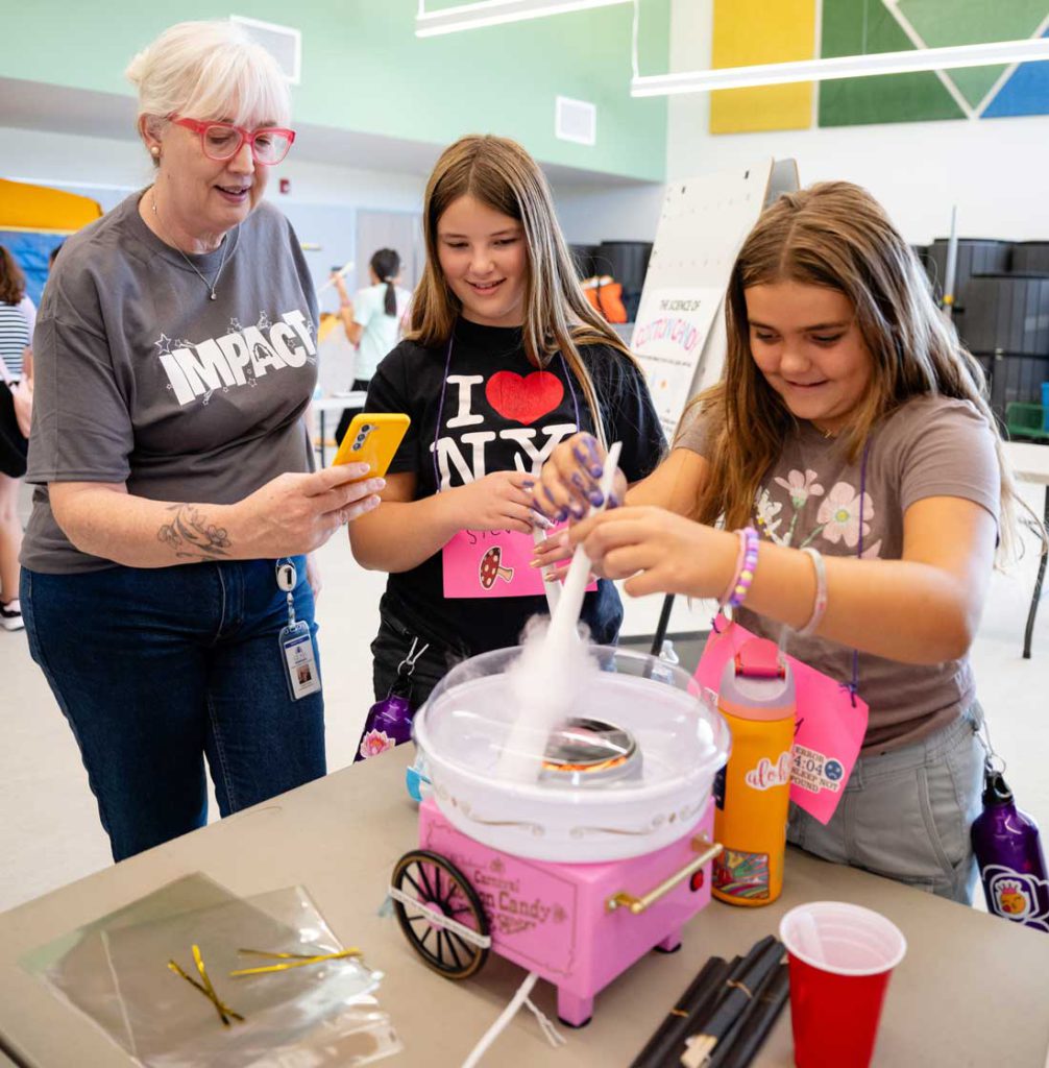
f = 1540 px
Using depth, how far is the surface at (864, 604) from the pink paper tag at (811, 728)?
0.21 metres
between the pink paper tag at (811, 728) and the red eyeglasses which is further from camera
The red eyeglasses
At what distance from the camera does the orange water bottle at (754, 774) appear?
1.42 metres
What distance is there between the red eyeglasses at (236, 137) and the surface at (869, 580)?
0.92 metres
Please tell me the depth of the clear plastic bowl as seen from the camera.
1.26 metres
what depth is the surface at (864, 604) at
1.34 metres
